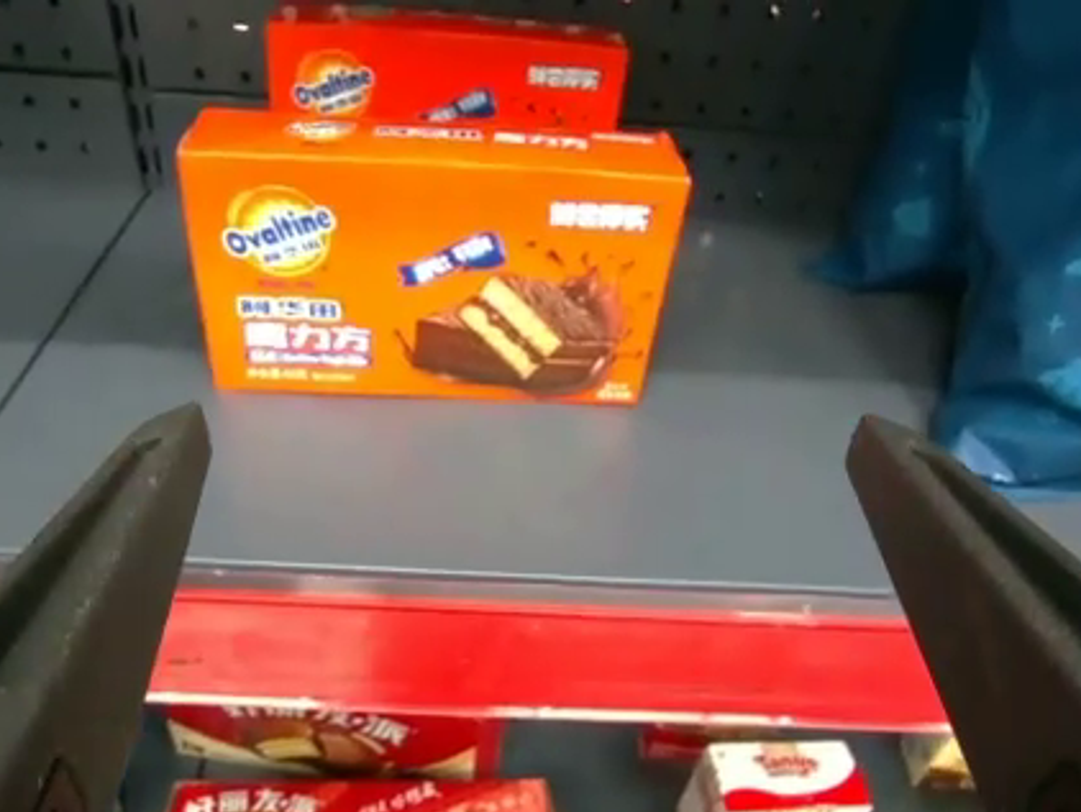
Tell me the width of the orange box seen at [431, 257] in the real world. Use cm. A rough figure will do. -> roughly 11cm
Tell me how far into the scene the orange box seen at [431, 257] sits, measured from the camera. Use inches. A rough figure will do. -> roughly 12in
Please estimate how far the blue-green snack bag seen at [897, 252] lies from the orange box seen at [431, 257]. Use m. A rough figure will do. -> roughly 0.30m
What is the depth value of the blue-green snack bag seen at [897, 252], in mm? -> roughly 471mm
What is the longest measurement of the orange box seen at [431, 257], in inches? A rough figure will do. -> roughly 7in
